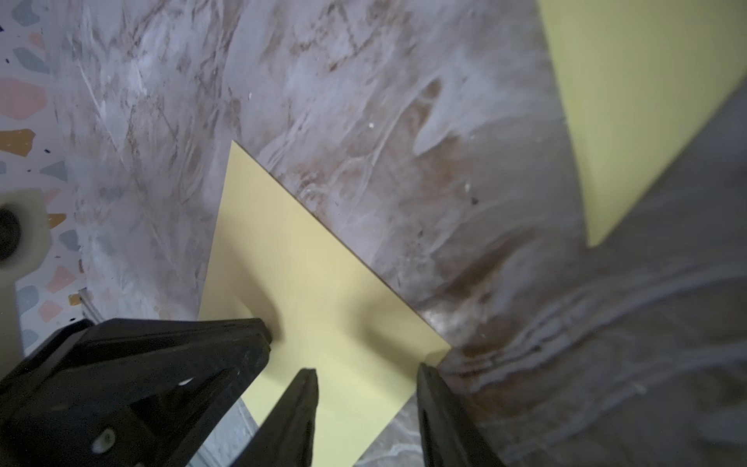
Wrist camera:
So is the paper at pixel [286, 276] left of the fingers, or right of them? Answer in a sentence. For alignment with the paper at pixel [286, 276], the direction of travel is left.
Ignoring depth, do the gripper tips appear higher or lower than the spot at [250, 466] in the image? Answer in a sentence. In the image, the gripper tips appear higher than the spot at [250, 466].
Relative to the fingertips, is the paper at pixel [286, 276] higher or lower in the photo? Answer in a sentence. The paper at pixel [286, 276] is higher in the photo.
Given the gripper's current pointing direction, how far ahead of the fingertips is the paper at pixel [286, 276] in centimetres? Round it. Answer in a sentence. In the pointing direction, the distance still to close between the jaws and the paper at pixel [286, 276] is 5 cm.
